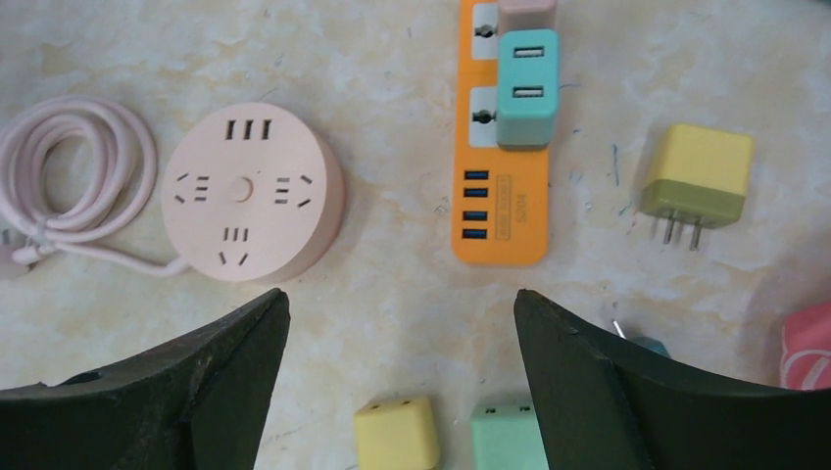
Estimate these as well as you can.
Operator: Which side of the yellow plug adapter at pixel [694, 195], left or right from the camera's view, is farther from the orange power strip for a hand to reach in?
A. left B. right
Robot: B
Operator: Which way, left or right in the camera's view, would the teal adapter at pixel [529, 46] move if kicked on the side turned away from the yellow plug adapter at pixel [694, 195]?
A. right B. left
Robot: A
